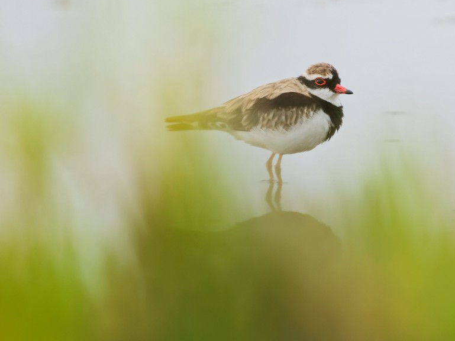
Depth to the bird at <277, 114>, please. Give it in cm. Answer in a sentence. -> The bird at <277, 114> sits 144.7 centimeters from the camera.
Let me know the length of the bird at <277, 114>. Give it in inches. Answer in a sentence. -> The true length of the bird at <277, 114>, not its pixel size, is 7.0 inches.
